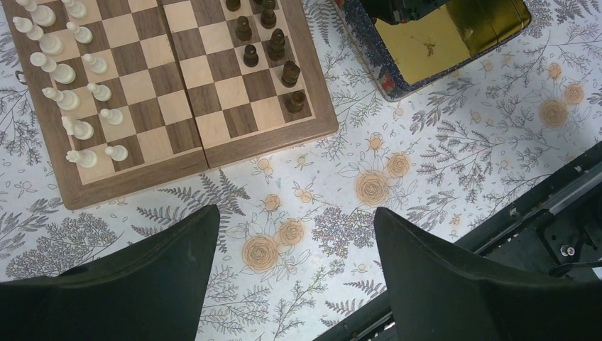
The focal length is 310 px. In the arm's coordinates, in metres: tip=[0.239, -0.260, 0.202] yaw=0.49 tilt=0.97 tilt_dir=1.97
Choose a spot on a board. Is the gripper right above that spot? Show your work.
Board: pixel (209, 118)
Where the gripper would land: (279, 205)
Offset right in the picture ≈ -0.074 m
Offset up in the picture ≈ 0.089 m
Picture right, in the arm's axes = (cos(yaw), sin(yaw)) = (cos(0.49), sin(0.49)) = (0.882, 0.471)
Picture up, in the arm's axes = (-sin(yaw), cos(yaw)) = (-0.471, 0.882)
Move = offset right · picture right + offset up · picture up = -0.074 · (0.882, 0.471) + 0.089 · (-0.471, 0.882) = (-0.107, 0.044) m
New position = tip + move = (0.239, -0.260) + (-0.107, 0.044) = (0.132, -0.216) m
Length of the move = √((-0.107)² + 0.044²) = 0.116 m
Lined up (within 0.02 m)? 0.116 ≥ 0.02, so no
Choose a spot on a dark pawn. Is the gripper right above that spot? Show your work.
Dark pawn: pixel (251, 57)
Where the gripper would land: (279, 205)
Offset right in the picture ≈ -0.031 m
Offset up in the picture ≈ 0.148 m
Picture right, in the arm's axes = (cos(yaw), sin(yaw)) = (cos(0.49), sin(0.49)) = (0.882, 0.471)
Picture up, in the arm's axes = (-sin(yaw), cos(yaw)) = (-0.471, 0.882)
Move = offset right · picture right + offset up · picture up = -0.031 · (0.882, 0.471) + 0.148 · (-0.471, 0.882) = (-0.097, 0.116) m
New position = tip + move = (0.239, -0.260) + (-0.097, 0.116) = (0.142, -0.144) m
Length of the move = √((-0.097)² + 0.116²) = 0.151 m
Lined up (within 0.02 m)? 0.151 ≥ 0.02, so no
